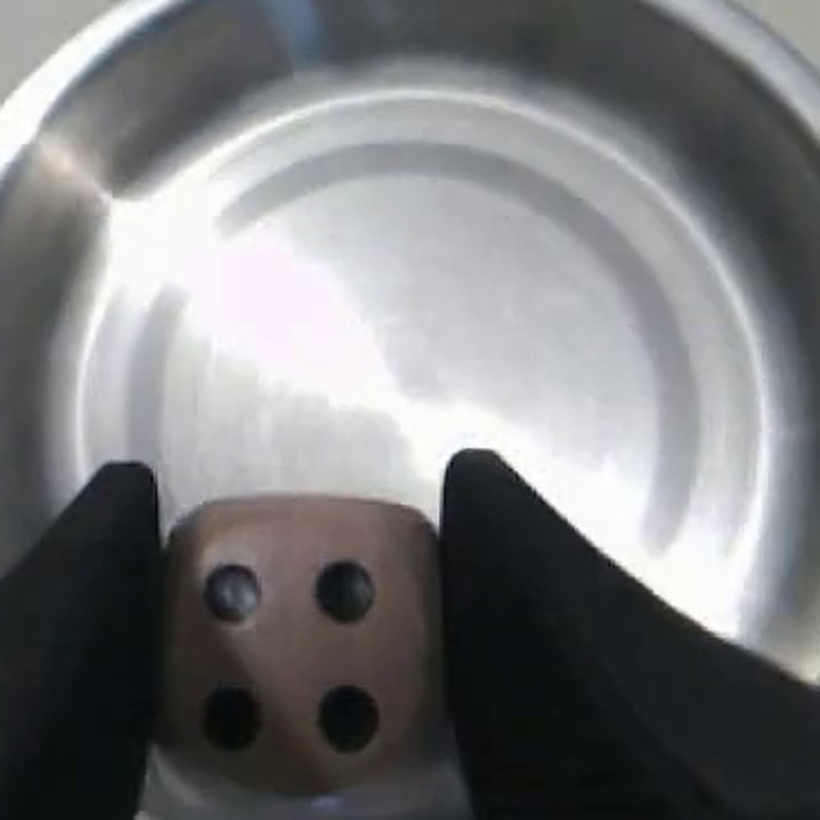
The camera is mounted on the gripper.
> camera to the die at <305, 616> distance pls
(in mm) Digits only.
108
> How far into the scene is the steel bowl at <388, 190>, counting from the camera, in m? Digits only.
0.239
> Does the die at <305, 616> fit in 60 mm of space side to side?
Yes
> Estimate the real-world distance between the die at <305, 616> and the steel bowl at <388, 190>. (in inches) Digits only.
5.6
